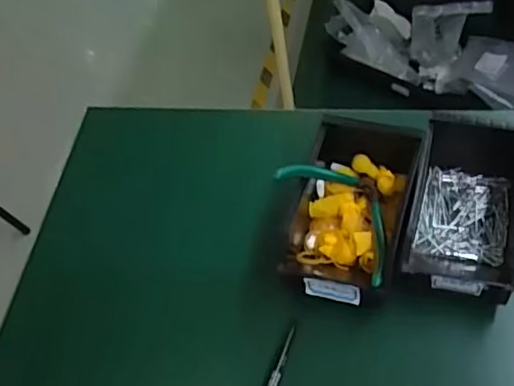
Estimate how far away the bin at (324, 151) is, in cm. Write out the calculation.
Endpoints: (372, 121), (331, 281)
True size ≈ 16.1 cm
Apparent size = √((372 - 331)² + (281 - 121)²) = 165 px
Focal length ≈ 560 px
Depth = focal length × true size / apparent size = 560 × 16.1 / 165 = 54.6 cm
